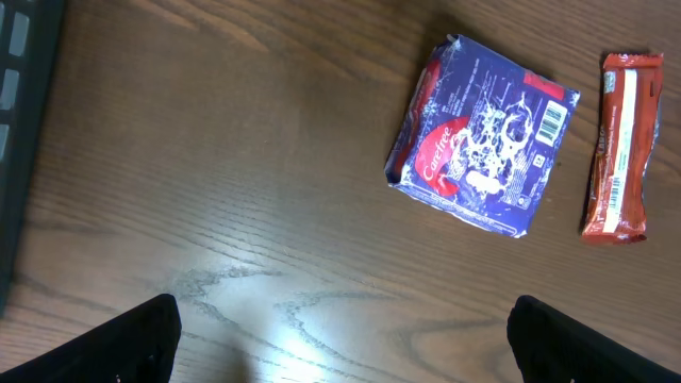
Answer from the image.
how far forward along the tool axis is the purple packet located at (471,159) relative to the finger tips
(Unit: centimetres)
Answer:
17.5
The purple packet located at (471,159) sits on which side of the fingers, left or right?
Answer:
right
